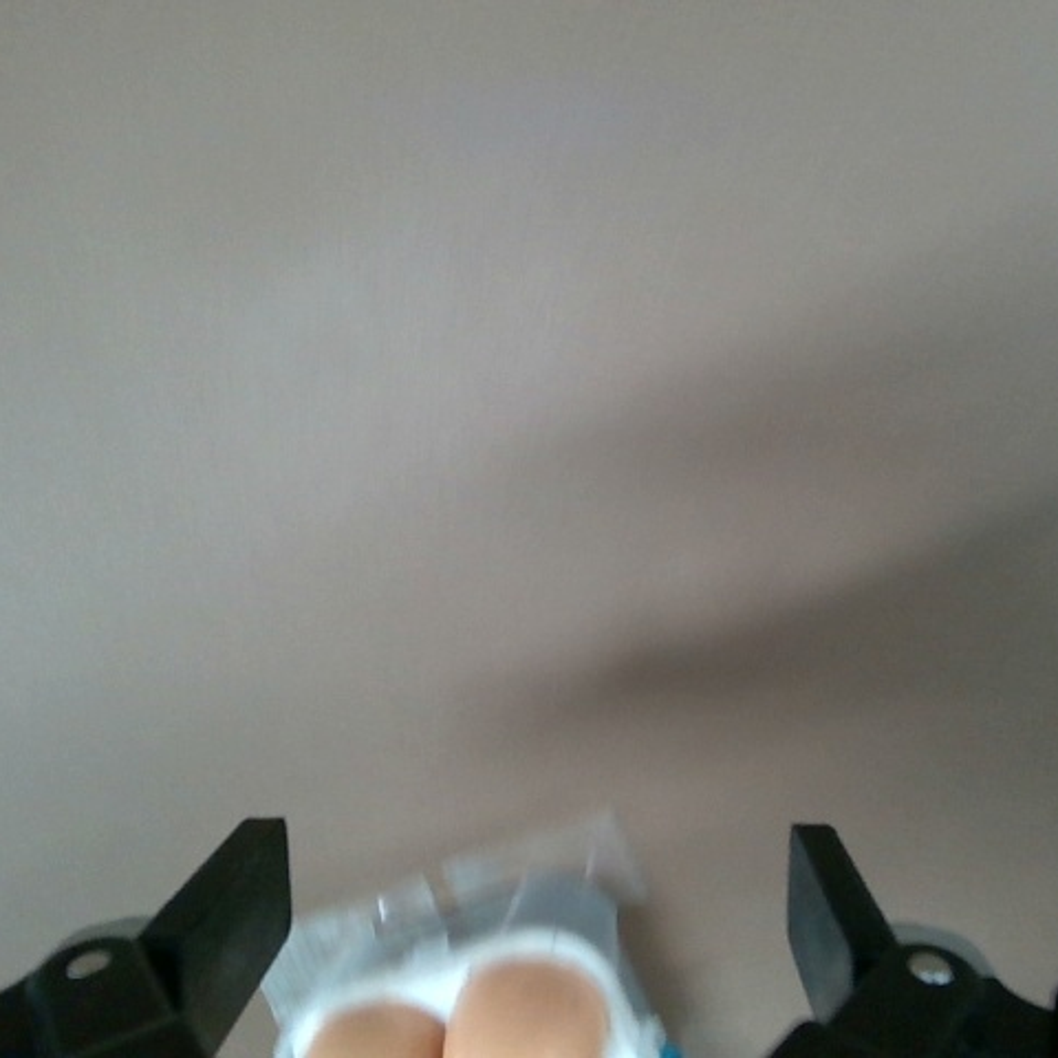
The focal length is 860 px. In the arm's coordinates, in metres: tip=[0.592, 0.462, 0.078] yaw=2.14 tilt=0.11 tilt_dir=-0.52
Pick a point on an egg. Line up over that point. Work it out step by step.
Egg: pixel (525, 1008)
Going straight down, the gripper lands at: (590, 691)
Error right in the picture ~ -0.014 m
Error up in the picture ~ -0.072 m
Picture right, in the arm's axes = (cos(yaw), sin(yaw)) = (cos(2.14), sin(2.14)) = (-0.539, 0.842)
Picture up, in the arm's axes = (-sin(yaw), cos(yaw)) = (-0.842, -0.539)
Move = error right * picture right + error up * picture up = -0.014 * (-0.539, 0.842) + (-0.072) * (-0.842, -0.539) = (0.068, 0.027) m
Goal = tip + move = (0.592, 0.462) + (0.068, 0.027) = (0.660, 0.489) m
Length of the move = sqrt(0.068**2 + 0.027**2) = 0.073 m
Lined up to begin with (within 0.02 m)? 0.073 >= 0.02, so no
